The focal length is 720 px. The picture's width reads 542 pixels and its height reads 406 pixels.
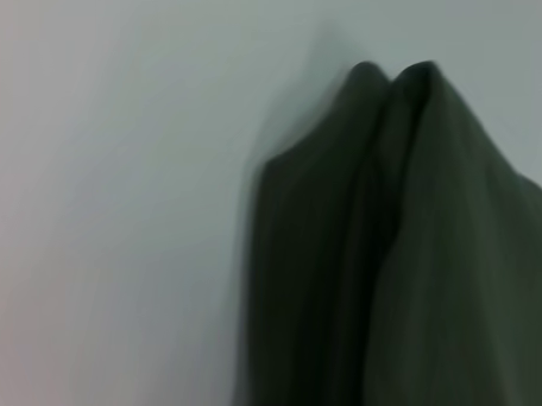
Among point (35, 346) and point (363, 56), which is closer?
point (35, 346)

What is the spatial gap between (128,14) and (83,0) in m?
0.015

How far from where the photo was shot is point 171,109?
0.224 meters

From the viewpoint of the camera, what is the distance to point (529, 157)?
0.400m

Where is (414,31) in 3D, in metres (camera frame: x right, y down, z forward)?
(0.071, -0.085, 0.355)

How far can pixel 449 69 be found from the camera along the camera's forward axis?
0.368 m

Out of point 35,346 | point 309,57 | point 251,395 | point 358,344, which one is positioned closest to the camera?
point 35,346

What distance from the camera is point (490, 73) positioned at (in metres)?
0.402

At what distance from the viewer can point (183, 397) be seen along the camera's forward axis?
0.192 m

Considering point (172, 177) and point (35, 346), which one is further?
point (172, 177)

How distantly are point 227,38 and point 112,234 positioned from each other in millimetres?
93

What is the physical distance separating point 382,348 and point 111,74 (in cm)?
12.3

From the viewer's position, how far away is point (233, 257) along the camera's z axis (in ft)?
0.722

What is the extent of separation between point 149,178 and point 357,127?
98 mm

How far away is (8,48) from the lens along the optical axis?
19.1 centimetres

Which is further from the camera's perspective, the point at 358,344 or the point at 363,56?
the point at 363,56

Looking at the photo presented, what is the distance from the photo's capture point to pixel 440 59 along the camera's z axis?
36.4cm

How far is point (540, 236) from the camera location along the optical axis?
365 millimetres

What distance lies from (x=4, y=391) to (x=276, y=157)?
11.6cm

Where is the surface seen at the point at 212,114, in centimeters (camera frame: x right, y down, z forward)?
(-1.9, -2.9, 23.5)

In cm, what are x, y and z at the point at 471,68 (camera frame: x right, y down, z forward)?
(10.8, -7.3, 38.7)

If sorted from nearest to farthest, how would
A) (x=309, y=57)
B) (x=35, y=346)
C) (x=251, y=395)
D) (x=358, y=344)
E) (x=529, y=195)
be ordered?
(x=35, y=346), (x=251, y=395), (x=358, y=344), (x=309, y=57), (x=529, y=195)

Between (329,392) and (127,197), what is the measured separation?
0.281ft
